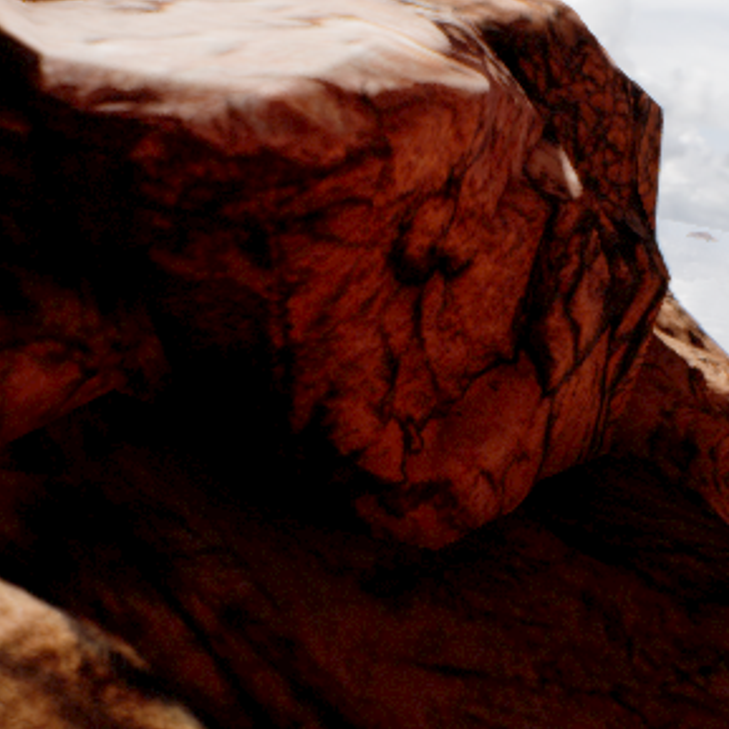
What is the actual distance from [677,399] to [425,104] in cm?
1335

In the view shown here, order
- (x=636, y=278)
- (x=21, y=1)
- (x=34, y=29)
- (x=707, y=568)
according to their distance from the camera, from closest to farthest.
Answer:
(x=34, y=29)
(x=21, y=1)
(x=707, y=568)
(x=636, y=278)

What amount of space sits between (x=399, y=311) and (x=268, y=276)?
2036 millimetres

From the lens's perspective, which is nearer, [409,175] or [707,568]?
[409,175]

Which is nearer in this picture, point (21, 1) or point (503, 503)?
point (21, 1)

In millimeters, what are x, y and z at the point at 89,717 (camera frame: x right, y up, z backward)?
(-1744, -2281, -5424)

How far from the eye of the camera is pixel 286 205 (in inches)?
295

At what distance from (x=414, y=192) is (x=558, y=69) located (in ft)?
22.5

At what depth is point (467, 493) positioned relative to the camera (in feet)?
33.6

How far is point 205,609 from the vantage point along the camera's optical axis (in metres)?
7.15

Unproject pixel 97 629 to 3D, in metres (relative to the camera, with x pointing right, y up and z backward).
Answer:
(-1.93, -1.94, -6.16)

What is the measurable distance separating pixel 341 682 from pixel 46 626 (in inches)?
107

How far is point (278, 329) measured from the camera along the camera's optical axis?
27.2ft

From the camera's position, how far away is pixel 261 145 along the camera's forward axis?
23.9 ft

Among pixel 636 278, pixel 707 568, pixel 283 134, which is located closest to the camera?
pixel 283 134

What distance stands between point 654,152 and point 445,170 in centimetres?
1081

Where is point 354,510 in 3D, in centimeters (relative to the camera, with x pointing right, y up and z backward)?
(-7, -170, -946)

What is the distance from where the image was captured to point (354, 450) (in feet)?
30.2

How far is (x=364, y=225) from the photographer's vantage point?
26.2ft

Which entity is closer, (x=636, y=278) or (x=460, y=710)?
(x=460, y=710)

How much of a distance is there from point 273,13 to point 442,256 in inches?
139

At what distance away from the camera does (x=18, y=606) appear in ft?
19.4

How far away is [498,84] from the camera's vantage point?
9.90 metres
